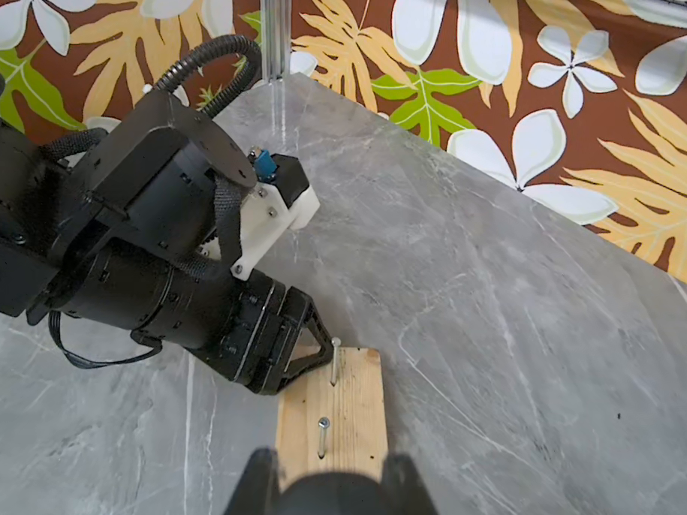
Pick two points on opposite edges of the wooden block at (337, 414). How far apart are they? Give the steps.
True span ≈ 7.6 cm
Opposite edges: (278, 420), (384, 411)
Span in the image = √((384 - 278)² + (420 - 411)²) = 106 px
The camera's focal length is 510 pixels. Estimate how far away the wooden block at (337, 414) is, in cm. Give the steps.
Depth = focal length · true span / span in the image = 510 · 7.6 / 106 = 36.6 cm
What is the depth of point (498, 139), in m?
0.671
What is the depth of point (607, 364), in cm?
45.7
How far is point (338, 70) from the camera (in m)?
0.836
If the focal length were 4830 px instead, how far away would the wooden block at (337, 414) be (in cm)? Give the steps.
Depth = focal length · true span / span in the image = 4830 · 7.6 / 106 = 346.3 cm
